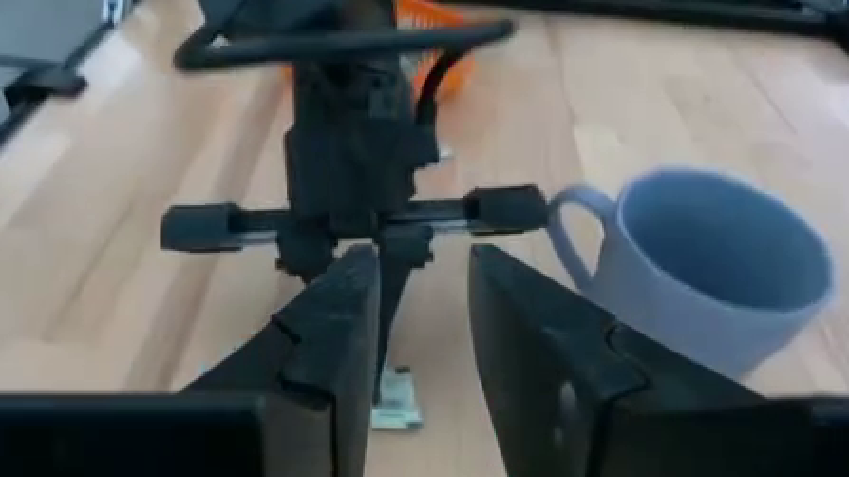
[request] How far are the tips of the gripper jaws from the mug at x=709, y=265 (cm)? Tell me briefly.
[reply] Around 24.7 centimetres, I'd say.
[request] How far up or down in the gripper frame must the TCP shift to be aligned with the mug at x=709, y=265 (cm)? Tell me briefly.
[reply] The gripper should go 9.4 centimetres down.
